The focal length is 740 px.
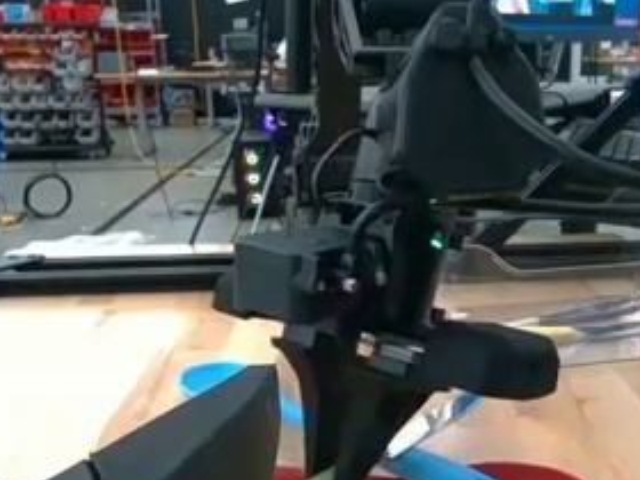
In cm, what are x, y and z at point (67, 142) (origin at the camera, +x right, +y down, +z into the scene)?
(-150.5, -58.1, 474.4)

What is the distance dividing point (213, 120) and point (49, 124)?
0.988m

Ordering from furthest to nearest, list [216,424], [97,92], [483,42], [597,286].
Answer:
[97,92] > [597,286] > [483,42] > [216,424]

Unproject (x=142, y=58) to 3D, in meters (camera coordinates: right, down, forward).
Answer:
(-1.079, -1.126, 4.843)

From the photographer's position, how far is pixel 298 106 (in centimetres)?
71.6

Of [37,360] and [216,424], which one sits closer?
[216,424]

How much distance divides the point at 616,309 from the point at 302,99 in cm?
34.4

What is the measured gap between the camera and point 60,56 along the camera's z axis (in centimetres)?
464.7

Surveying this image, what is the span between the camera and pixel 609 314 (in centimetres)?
55.7

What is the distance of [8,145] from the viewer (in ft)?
15.450

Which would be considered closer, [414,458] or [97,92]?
[414,458]

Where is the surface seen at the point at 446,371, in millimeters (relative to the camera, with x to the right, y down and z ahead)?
(57, 59, 325)

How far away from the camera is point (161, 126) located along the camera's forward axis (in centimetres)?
500.2

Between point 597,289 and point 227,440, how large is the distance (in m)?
0.527

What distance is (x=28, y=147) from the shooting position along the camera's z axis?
4721 millimetres

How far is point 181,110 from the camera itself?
5016 millimetres

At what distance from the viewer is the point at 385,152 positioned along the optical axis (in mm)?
336

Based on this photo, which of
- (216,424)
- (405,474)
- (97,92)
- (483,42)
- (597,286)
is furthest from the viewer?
(97,92)

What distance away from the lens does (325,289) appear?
32.4cm

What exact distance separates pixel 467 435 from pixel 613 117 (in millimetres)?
400

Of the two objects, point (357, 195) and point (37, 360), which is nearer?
point (357, 195)

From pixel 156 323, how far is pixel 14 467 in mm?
221

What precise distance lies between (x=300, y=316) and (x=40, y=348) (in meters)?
0.391
